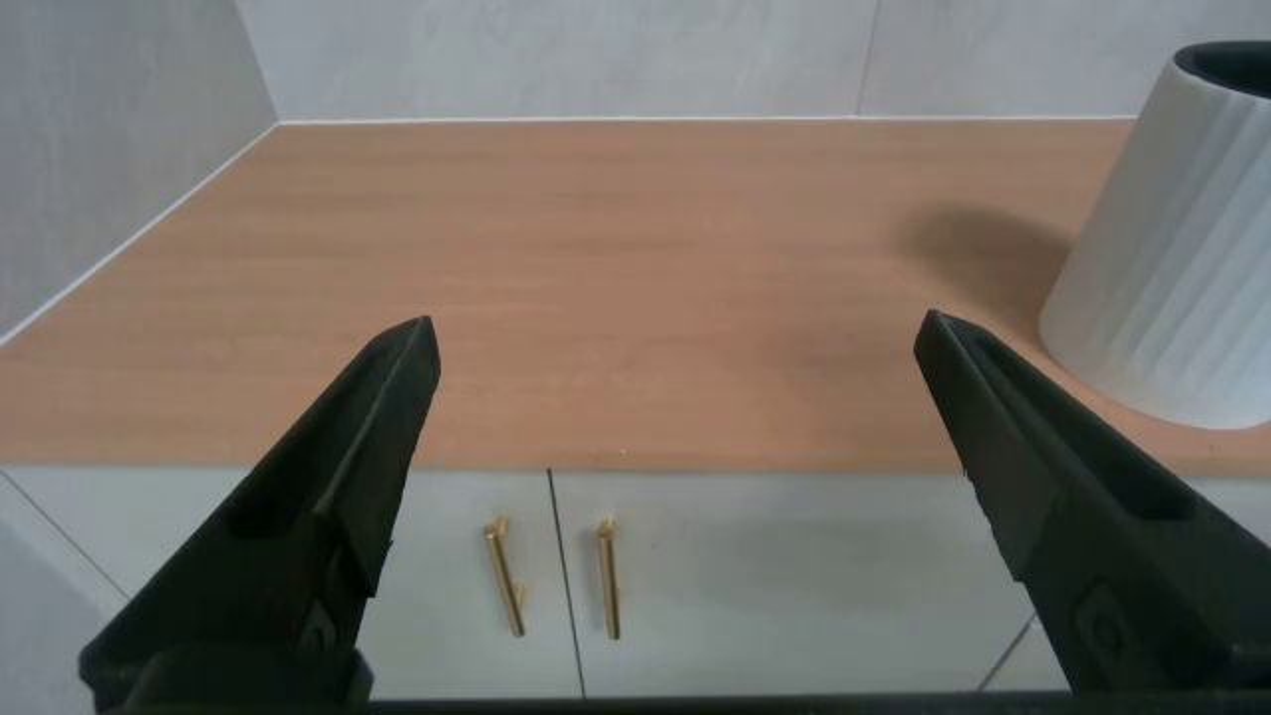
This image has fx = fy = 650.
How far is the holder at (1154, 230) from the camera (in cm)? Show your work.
True span ≈ 20.9 cm
Edge pixels: (1154, 84), (1154, 416)
Span in pixels = 416 − 84 = 332 px
Depth = focal length × true span ÷ span in pixels = 650 × 20.9 ÷ 332 = 40.9 cm
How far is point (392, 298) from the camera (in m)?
0.536
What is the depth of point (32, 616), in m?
0.509
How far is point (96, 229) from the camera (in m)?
0.595
